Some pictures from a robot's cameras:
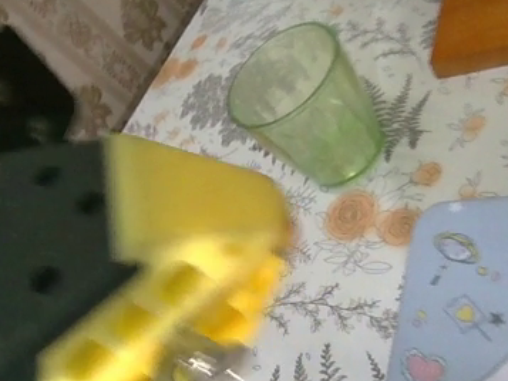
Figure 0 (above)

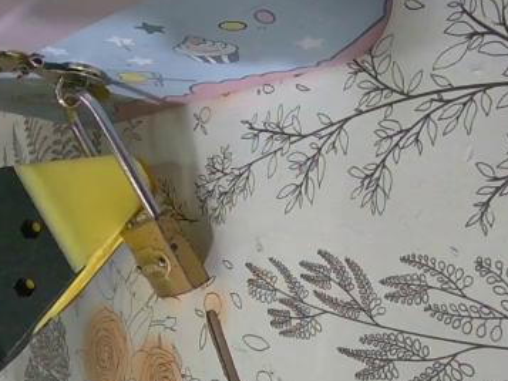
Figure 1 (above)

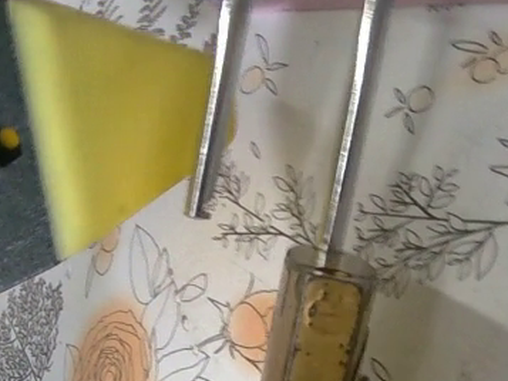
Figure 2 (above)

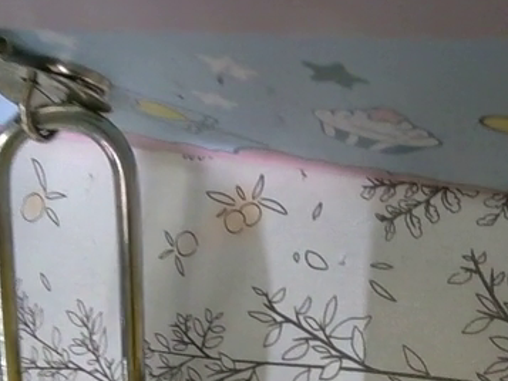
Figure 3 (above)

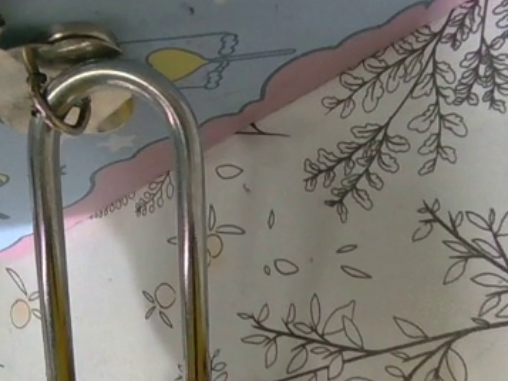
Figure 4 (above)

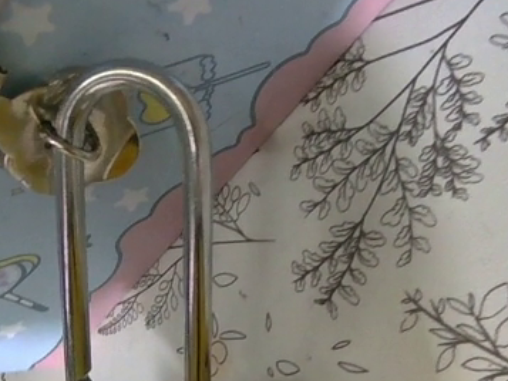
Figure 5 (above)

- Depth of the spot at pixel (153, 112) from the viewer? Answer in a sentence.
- Relative to the camera, the spot at pixel (153, 112) sits at a depth of 9.5 centimeters.
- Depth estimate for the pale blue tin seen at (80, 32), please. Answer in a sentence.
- In camera coordinates, the pale blue tin seen at (80, 32) has a depth of 7.7 centimeters.
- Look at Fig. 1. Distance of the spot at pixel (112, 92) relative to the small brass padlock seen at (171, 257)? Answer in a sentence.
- The straight-line distance between the small brass padlock seen at (171, 257) and the spot at pixel (112, 92) is 5.4 centimeters.
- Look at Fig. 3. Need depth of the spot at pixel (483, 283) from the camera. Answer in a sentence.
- The camera sees the spot at pixel (483, 283) at a depth of 9.1 centimeters.
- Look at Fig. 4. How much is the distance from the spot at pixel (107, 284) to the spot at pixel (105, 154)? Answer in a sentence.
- In the real scene, the spot at pixel (107, 284) and the spot at pixel (105, 154) are separated by 3.7 centimeters, point to point.
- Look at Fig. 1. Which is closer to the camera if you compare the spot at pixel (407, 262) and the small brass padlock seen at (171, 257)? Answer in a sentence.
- Between the spot at pixel (407, 262) and the small brass padlock seen at (171, 257), the one that comes first in depth is the spot at pixel (407, 262).
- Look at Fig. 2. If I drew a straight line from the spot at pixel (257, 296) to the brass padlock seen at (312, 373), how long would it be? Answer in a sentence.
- The distance separating the spot at pixel (257, 296) and the brass padlock seen at (312, 373) is roughly 5.4 centimeters.
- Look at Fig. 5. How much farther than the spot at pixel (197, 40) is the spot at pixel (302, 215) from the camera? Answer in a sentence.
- From the viewpoint, the spot at pixel (302, 215) is farther than the spot at pixel (197, 40) by approximately 2.1 centimeters.
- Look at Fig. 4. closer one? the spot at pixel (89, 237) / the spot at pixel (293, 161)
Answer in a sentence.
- Between the spot at pixel (89, 237) and the spot at pixel (293, 161), the lens is nearest to the spot at pixel (293, 161).
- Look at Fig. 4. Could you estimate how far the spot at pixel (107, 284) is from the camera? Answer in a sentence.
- The spot at pixel (107, 284) appears at a camera distance of 13.0 centimeters.
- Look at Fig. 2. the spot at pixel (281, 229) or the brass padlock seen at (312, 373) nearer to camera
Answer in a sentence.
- From the camera's viewpoint, the closer of the spot at pixel (281, 229) and the brass padlock seen at (312, 373) is the brass padlock seen at (312, 373).
